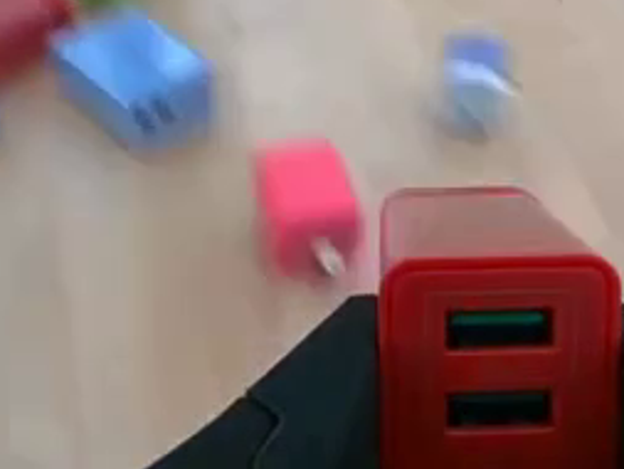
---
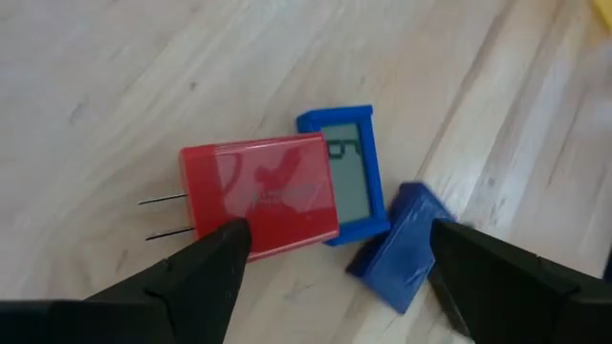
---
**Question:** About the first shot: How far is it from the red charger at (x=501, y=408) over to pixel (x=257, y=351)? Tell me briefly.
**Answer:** My estimate is 0.199 meters.

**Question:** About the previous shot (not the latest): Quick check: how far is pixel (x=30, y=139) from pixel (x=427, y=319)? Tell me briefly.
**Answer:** Roughly 0.302 meters.

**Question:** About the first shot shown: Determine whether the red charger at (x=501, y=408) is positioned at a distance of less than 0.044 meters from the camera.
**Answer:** No

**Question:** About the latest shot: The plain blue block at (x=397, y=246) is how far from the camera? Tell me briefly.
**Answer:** The camera is 0.152 meters from the plain blue block at (x=397, y=246).

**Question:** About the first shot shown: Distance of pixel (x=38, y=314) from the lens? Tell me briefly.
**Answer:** Maybe 0.295 meters.

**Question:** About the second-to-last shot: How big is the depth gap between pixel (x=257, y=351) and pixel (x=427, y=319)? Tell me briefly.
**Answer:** It's 0.196 meters deeper.

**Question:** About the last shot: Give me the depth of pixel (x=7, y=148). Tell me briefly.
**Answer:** Estimated at 0.096 meters.

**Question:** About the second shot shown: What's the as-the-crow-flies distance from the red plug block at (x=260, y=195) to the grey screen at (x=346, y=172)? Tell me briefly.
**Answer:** It's about 0.051 meters.

